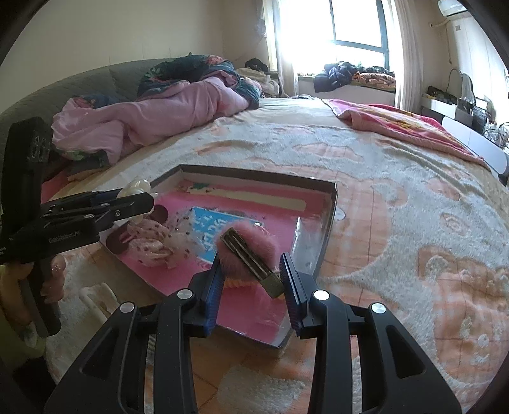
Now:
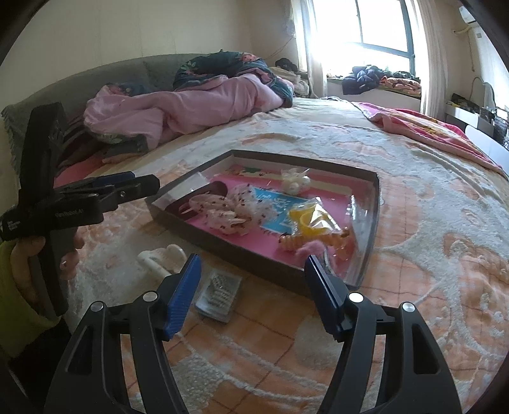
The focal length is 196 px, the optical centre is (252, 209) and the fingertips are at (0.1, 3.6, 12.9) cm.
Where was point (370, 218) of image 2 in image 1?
[321, 242]
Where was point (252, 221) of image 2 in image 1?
[176, 255]
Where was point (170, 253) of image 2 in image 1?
[104, 291]
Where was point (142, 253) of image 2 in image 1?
[82, 290]
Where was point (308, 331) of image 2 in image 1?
[233, 381]
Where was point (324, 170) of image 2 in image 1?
[277, 182]
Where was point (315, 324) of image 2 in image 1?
[242, 373]
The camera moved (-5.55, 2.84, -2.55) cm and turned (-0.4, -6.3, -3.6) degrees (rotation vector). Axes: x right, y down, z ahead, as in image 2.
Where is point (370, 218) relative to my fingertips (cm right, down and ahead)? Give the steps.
Same point in image 1: (321, 242)
Lens distortion: noticeable, but triangulation still works here
Without the rotation = (321, 242) rotated by (0.4, 6.3, 3.6) degrees = (344, 247)
Disparity in y = 247 - 218 = 29 px
Pixels from centre = 247 - 209 = 38 px
Depth = (focal length * move down - pixels from centre * move ahead) / disparity = (196 * 2.84 - 38 * (-2.55)) / 29 = (556.64 - (-96.9)) / 29 = 653.54 / 29 = 22.5 cm
Right of the camera ~ 15.6 cm
Down from the camera ~ 1.2 cm
From the fingertips = (right, down, depth) - fingertips = (15.6, 1.2, 22.5) - (0.1, 3.6, 12.9) = (15.5, -2.4, 9.6) cm
Between the fingers? no
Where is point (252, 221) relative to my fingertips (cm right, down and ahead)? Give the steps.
Same point in image 1: (176, 255)
Lens distortion: too large to triangulate
Estimated depth ~ 22.8 cm
Right of the camera = (x - centre x) * depth / focal length = (252 - 252) * 22.8 / 196 = 0.0 cm
Down from the camera = (y - centre y) * depth / focal length = (221 - 209) * 22.8 / 196 = 1.4 cm
From the fingertips = (right, down, depth) - fingertips = (0.0, 1.4, 22.8) - (0.1, 3.6, 12.9) = (-0.1, -2.2, 9.9) cm
Between the fingers? no
